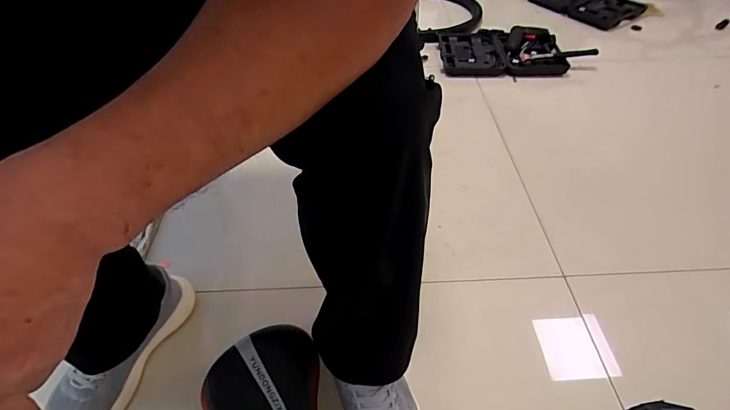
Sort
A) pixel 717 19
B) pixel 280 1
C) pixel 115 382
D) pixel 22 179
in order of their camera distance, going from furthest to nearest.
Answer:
pixel 717 19
pixel 115 382
pixel 280 1
pixel 22 179

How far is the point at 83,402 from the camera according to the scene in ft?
1.83

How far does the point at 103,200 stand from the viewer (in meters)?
0.19

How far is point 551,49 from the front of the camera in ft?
4.33

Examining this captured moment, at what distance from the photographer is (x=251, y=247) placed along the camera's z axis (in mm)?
940

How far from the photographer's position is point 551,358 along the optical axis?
2.332ft

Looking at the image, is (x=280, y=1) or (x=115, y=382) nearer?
(x=280, y=1)

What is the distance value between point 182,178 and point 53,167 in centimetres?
5.1

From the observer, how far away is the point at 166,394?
814 mm

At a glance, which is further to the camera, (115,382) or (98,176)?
(115,382)

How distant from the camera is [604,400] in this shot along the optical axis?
24.50 inches

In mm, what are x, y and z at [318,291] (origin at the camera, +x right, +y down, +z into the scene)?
(-100, 189, 880)

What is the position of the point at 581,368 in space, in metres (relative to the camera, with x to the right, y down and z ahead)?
(0.354, 0.268, 0.664)

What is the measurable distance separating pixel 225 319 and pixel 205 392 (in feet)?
1.23

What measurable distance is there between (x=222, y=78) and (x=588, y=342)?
2.293 ft

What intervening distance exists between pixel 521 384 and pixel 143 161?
29.63 inches

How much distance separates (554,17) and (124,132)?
1.70m

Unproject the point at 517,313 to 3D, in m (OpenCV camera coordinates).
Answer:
(0.292, 0.208, 0.777)

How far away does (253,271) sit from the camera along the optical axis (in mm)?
925

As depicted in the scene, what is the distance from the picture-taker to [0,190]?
0.17 meters

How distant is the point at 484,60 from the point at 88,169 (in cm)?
131.4

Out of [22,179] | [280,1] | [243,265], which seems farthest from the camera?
[243,265]
